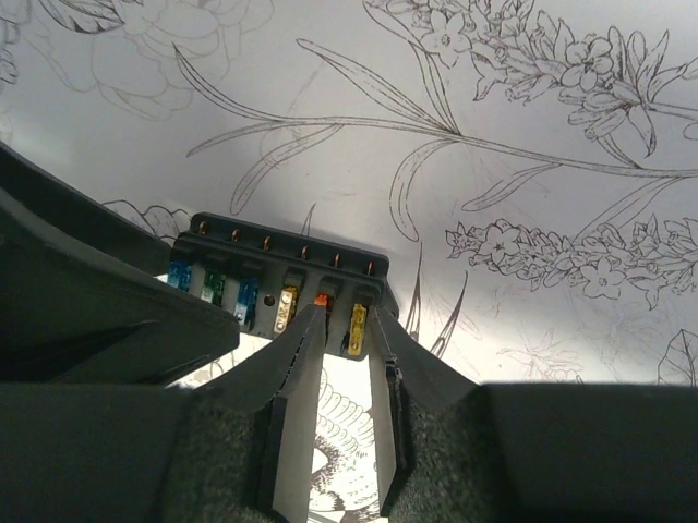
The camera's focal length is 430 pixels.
Input: How far does point (610, 234) sit from point (406, 275) (cm)?
Output: It's about 9.5 cm.
Input: Tell me if point (406, 275) is beyond 31 cm from the camera. Answer yes or no.
Output: No
Input: Does point (610, 234) fall at a range of less than 10 cm from the camera? Answer yes or no.
Output: No
Input: Tell which is farther away: point (457, 368) or point (274, 336).
Output: The more distant is point (457, 368).
Input: Work out how far point (196, 226) is from the camera's viewpoint. Measure in cm.
Output: Point (196, 226) sits about 19.2 cm away.
Input: What is the distance between the camera and point (263, 219) (cm)?
Output: Close to 20.4 cm.
Input: Depth reading at point (652, 218) (cm)?
Output: Around 19.3 cm.
